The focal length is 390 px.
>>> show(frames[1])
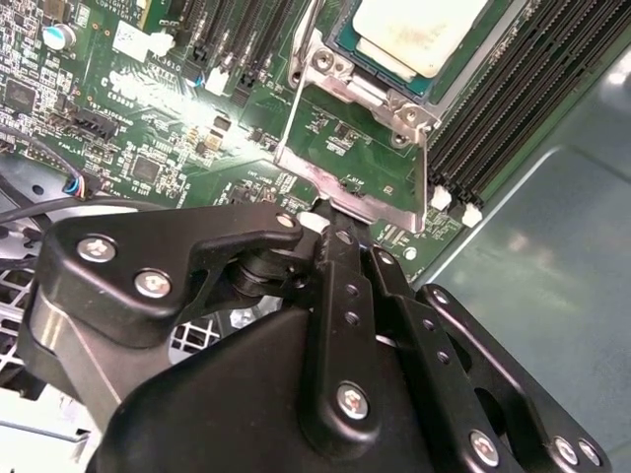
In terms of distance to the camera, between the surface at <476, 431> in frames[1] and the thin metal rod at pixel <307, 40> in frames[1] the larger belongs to the thin metal rod at pixel <307, 40> in frames[1].
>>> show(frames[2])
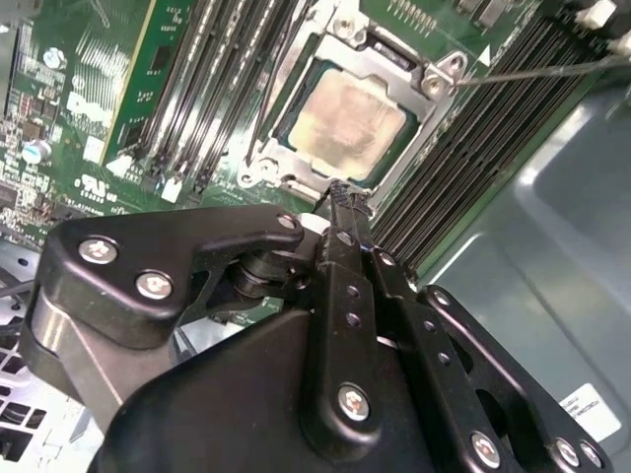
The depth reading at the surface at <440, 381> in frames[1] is 7.6 cm.
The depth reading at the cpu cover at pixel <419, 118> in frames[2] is 17.6 cm.
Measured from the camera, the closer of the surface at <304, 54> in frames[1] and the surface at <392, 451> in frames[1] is the surface at <392, 451> in frames[1].
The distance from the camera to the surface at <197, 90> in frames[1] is 17.1 cm.
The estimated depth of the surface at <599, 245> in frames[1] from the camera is 14.7 cm.
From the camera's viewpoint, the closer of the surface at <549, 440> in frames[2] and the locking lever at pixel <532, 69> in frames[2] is the surface at <549, 440> in frames[2].
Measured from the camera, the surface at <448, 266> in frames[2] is 22.1 cm away.
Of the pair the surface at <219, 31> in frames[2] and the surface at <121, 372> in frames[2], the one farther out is the surface at <219, 31> in frames[2].
